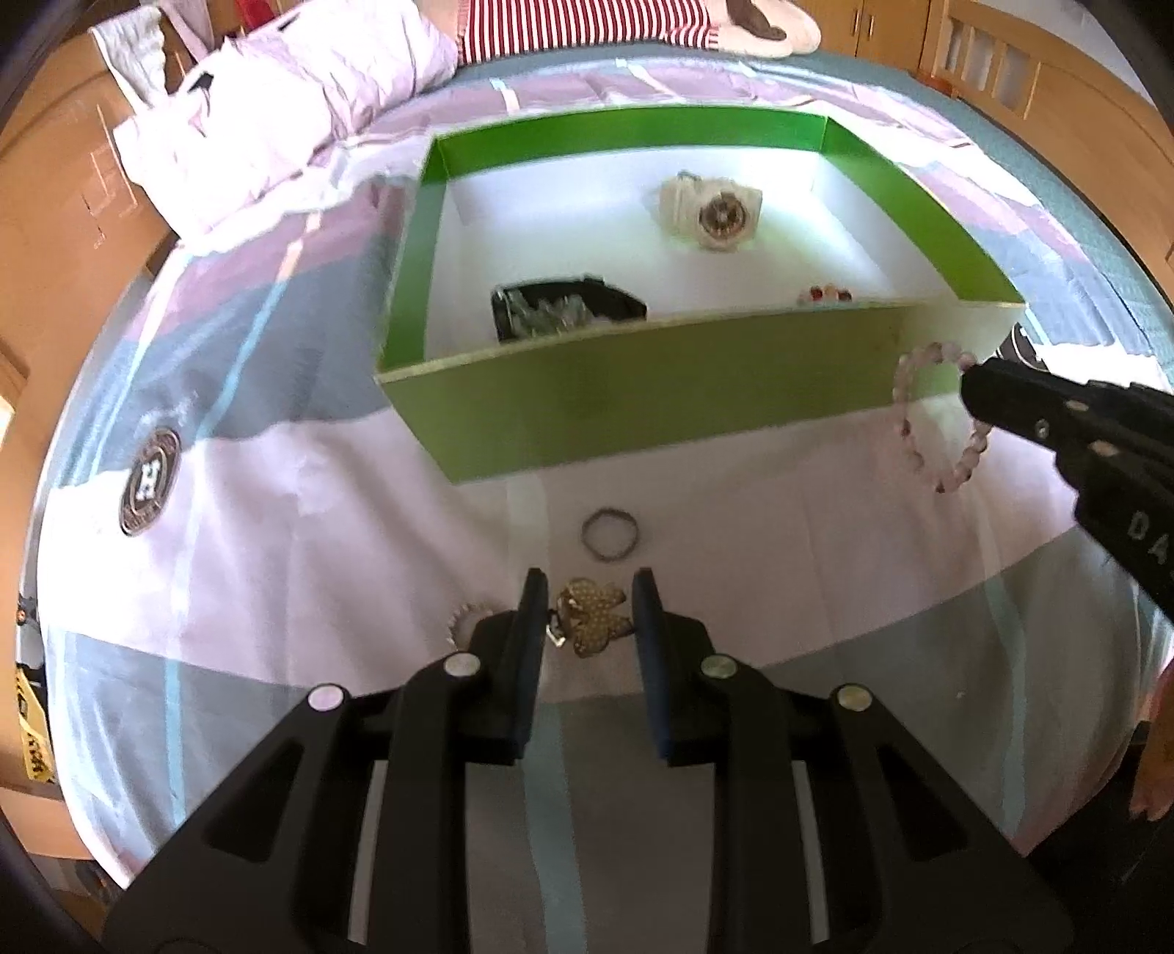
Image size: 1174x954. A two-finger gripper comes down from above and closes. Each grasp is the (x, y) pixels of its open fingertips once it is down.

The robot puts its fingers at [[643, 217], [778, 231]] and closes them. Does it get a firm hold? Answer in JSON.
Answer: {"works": true}

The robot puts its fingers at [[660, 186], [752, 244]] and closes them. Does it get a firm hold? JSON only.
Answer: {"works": false, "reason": "blocked"}

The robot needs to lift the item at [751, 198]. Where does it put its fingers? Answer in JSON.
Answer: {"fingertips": [[650, 219], [765, 211]]}

